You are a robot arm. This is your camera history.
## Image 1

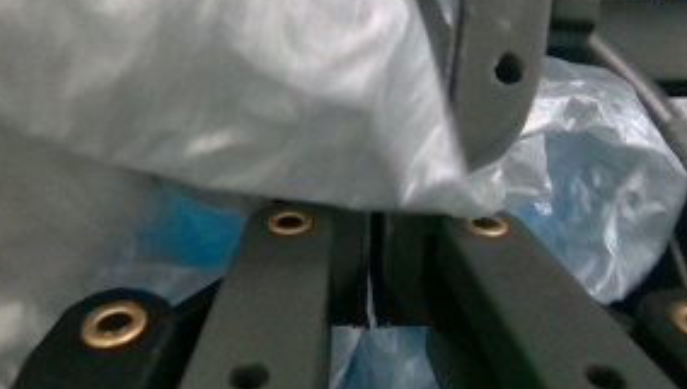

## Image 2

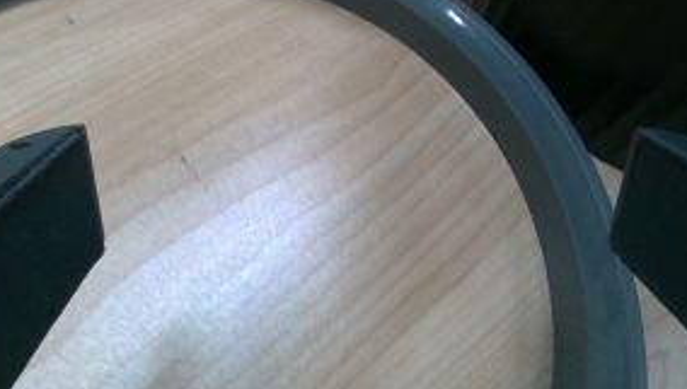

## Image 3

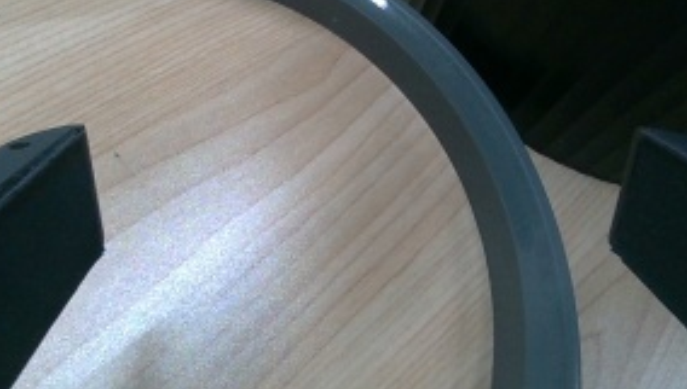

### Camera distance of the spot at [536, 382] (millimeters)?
From the viewpoint of this photo, the spot at [536, 382] is 140 mm away.

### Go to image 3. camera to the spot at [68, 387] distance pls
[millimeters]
Along the camera's viewing axis, the spot at [68, 387] is 129 mm out.

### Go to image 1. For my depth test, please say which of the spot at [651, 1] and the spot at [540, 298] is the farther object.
Of the spot at [651, 1] and the spot at [540, 298], the one with the larger depth is the spot at [651, 1].

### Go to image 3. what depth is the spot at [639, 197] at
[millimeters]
From the lens, the spot at [639, 197] is about 90 mm away.

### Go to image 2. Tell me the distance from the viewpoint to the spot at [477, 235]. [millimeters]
The estimated depth of the spot at [477, 235] from the camera is 170 mm.

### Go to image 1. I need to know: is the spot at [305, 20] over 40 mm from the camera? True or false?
true

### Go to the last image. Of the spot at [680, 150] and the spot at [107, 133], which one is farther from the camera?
Depth comparison of the spot at [107, 133] and the spot at [680, 150]: the farther is the spot at [107, 133].

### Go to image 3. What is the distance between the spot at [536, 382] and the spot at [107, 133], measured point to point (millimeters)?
The direct distance between the spot at [536, 382] and the spot at [107, 133] works out to 142 mm.

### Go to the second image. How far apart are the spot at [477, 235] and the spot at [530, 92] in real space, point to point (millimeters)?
distance from the spot at [477, 235] to the spot at [530, 92] is roughly 51 mm

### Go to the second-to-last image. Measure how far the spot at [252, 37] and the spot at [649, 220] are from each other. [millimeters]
The spot at [252, 37] and the spot at [649, 220] sit about 146 mm from each other.

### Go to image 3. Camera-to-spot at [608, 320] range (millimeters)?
The camera is separated from the spot at [608, 320] by 170 mm.

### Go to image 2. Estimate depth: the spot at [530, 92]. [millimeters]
The spot at [530, 92] appears at a camera distance of 175 mm.

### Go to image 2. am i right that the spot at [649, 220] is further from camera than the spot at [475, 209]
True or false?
false

